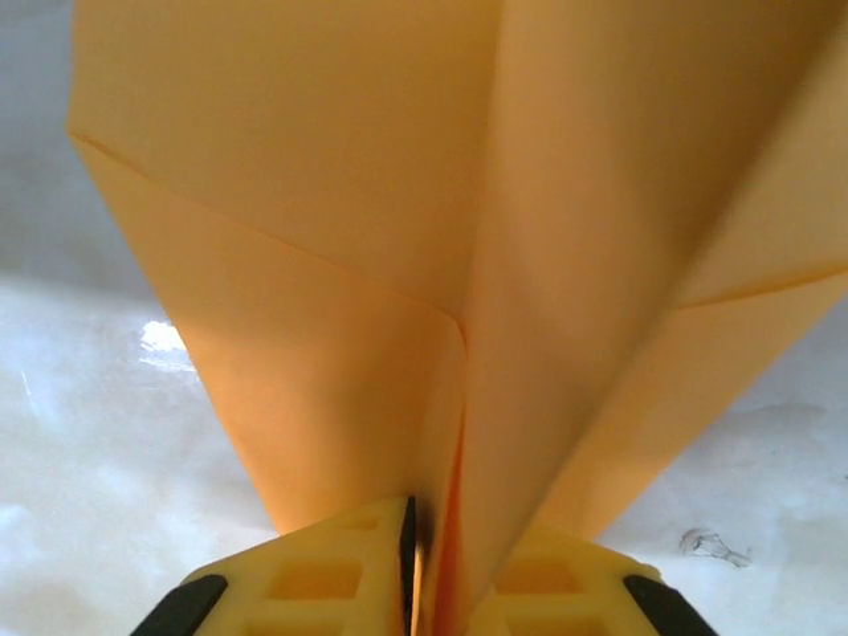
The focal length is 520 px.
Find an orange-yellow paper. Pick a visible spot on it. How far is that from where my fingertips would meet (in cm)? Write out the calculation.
Where the fingertips would meet: pixel (427, 520), depth ≈ 9.3 cm
Orange-yellow paper: pixel (349, 252), depth ≈ 7.3 cm
Forward = object depth − fingertip depth = 7.3 − 9.3 = -2.0 cm
Right of the fingertips ≈ -1.1 cm
Down from the fingertips ≈ -4.5 cm
Distance = √(forward² + right² + down²) = √((-2.0)² + (-1.1)² + (-4.5)²) = 5.0 cm
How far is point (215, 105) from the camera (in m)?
0.067
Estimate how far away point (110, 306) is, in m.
0.079
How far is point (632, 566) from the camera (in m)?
0.065
